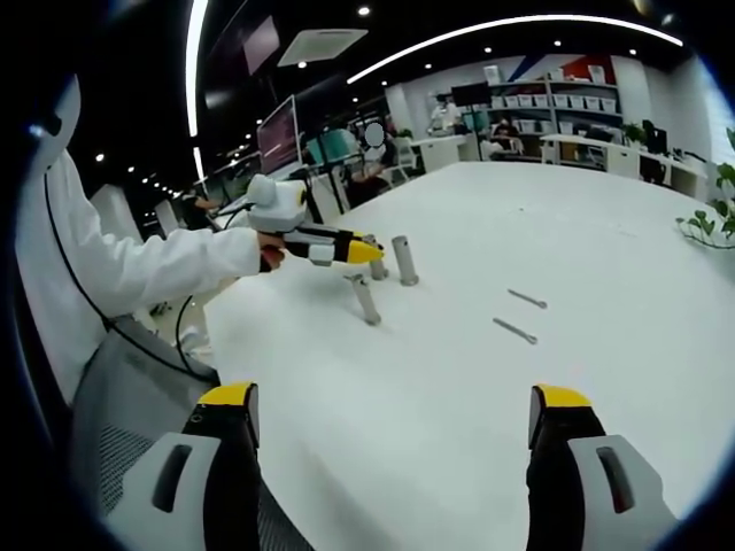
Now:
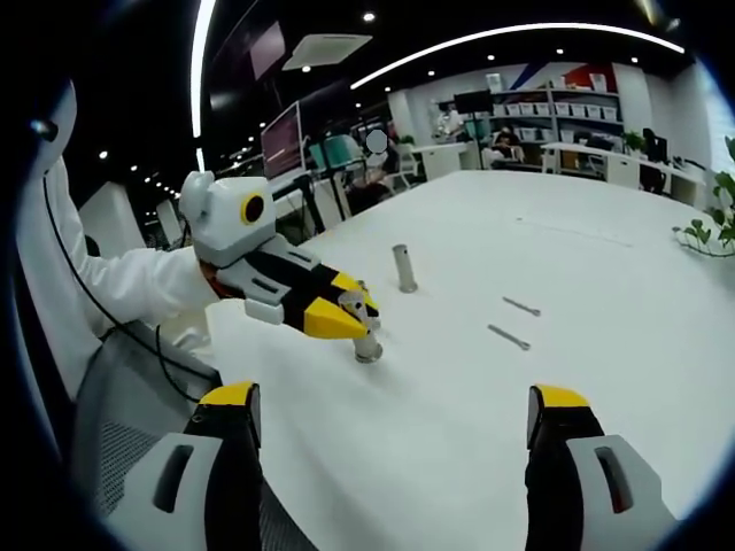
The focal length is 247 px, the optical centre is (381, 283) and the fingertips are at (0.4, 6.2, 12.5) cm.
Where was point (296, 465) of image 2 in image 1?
[295, 464]
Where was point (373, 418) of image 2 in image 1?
[373, 414]
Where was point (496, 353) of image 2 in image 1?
[500, 347]
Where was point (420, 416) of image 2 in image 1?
[424, 413]
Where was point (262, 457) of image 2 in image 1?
[259, 457]
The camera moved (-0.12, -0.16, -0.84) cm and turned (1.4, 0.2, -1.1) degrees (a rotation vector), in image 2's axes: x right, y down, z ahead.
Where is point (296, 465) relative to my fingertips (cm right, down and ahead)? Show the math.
Match in image 1: (295, 464)
Lens distortion: too large to triangulate
Depth: about 15.9 cm
Right of the camera: about -7.3 cm
Down from the camera: about 15.6 cm
From the fingertips = (right, down, depth) - fingertips = (-7.3, 15.6, 15.9) - (0.4, 6.2, 12.5) = (-7.7, 9.4, 3.4) cm
Would the fingertips close on that exact spot? no
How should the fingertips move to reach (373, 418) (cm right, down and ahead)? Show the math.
Match in image 1: (373, 414)
Lens distortion: too large to triangulate
Depth: about 19.0 cm
Right of the camera: about -0.7 cm
Down from the camera: about 11.7 cm
From the fingertips = (right, down, depth) - fingertips = (-0.7, 11.7, 19.0) - (0.4, 6.2, 12.5) = (-1.1, 5.5, 6.5) cm
Would the fingertips close on that exact spot? no
